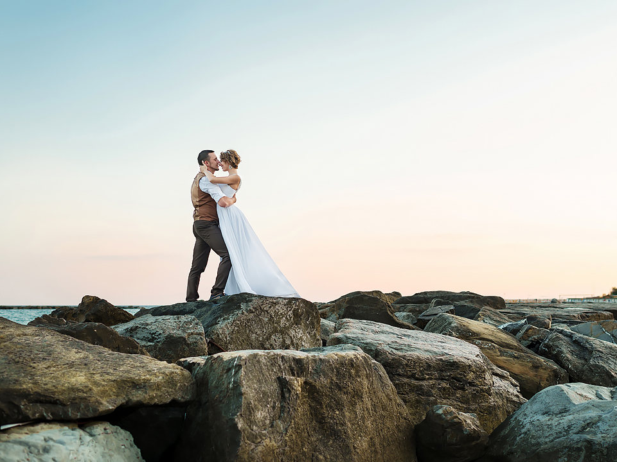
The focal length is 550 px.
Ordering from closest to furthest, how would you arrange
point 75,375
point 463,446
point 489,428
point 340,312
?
point 75,375 → point 463,446 → point 489,428 → point 340,312

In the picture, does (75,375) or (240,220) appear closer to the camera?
(75,375)

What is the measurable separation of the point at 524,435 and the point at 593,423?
22.0 inches

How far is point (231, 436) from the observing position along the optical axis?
3317 mm

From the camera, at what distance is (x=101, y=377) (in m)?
3.34

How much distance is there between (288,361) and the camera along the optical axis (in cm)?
383

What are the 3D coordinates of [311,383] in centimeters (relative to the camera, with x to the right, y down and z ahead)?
(2, 106, 383)

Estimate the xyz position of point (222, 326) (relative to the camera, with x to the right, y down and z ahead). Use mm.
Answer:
(-824, 924, 5320)

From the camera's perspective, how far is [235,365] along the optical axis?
11.7 ft

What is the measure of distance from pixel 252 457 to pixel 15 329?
183 cm

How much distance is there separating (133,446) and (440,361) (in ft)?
9.36

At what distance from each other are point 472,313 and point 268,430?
8551mm

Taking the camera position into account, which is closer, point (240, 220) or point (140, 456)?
point (140, 456)

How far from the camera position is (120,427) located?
137 inches

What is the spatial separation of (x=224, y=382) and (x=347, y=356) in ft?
3.35

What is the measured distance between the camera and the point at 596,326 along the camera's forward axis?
934 cm

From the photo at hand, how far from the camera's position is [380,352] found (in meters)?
4.92

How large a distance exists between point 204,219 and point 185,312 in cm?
168

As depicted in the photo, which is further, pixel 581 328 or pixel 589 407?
pixel 581 328

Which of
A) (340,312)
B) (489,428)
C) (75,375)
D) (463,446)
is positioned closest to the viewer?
(75,375)

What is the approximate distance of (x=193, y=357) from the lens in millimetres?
4475

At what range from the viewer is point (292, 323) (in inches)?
225

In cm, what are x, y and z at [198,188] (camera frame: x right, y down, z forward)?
(-147, -57, 741)
